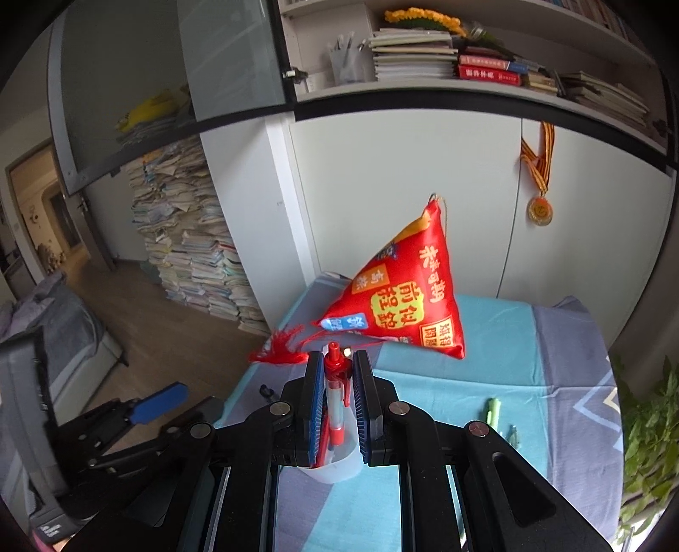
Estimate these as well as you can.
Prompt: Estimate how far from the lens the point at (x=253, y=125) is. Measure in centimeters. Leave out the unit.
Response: 49.5

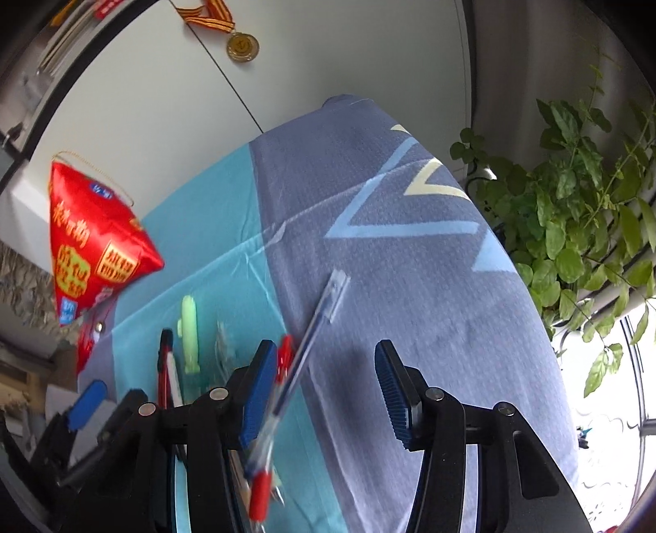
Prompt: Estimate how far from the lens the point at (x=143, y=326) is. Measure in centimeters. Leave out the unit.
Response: 22.1

